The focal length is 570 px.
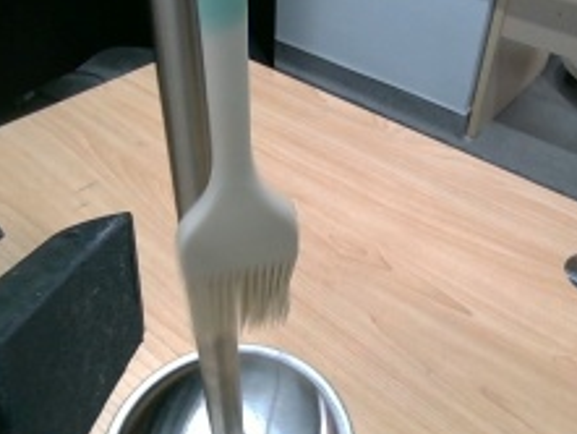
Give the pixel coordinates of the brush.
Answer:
[233, 233]

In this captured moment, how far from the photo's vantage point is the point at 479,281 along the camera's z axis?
17.47 inches

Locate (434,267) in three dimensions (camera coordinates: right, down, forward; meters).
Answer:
(0.120, 0.041, 0.455)

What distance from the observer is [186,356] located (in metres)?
0.389

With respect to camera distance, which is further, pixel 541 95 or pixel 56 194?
pixel 541 95

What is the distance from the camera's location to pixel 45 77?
163.9 centimetres

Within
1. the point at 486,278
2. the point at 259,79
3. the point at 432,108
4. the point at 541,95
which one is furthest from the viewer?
the point at 541,95

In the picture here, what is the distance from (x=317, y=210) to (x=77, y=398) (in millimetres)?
433

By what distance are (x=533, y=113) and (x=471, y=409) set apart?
158.3 centimetres

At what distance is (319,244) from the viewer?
476 mm

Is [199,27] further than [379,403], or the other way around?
[379,403]

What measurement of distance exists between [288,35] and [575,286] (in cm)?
160.9

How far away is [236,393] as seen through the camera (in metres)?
0.297

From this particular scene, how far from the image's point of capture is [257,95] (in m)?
0.657

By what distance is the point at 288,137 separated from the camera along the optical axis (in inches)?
23.38

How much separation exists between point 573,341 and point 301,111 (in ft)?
1.206

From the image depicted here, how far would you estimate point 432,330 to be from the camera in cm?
40.9

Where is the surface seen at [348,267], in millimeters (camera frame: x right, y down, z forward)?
(49, 41, 456)
